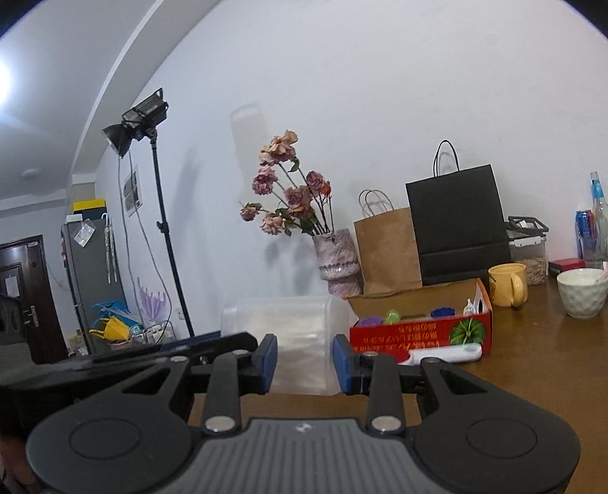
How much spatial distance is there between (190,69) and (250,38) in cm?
53.0

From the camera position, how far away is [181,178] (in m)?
1.491

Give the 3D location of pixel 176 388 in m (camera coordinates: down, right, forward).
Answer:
(0.032, -0.036, 0.070)

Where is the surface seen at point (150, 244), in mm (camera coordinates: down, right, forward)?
(-226, -1161, 1890)

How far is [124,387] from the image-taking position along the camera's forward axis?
0.213 ft

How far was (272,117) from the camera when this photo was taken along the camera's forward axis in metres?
1.038

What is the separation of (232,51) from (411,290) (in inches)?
55.42

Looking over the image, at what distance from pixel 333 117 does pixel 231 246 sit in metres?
0.766

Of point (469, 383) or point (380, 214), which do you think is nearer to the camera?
point (469, 383)

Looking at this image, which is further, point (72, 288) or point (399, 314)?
point (72, 288)

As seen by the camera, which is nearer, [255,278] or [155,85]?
[255,278]

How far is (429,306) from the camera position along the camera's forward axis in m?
0.593

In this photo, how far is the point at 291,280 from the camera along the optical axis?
1163mm

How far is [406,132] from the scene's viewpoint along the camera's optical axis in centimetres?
76.3

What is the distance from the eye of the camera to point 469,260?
0.644 m

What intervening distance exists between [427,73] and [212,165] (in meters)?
1.074

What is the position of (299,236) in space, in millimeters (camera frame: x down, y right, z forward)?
(-147, -22, 1091)

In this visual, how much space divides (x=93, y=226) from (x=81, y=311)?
0.888 m

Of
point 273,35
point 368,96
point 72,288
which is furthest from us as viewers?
point 72,288

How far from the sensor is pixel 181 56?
4.312ft

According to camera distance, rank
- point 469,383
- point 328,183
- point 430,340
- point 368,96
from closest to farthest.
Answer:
point 469,383
point 430,340
point 328,183
point 368,96

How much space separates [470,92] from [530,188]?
33.2 cm

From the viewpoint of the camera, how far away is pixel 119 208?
221.5 cm
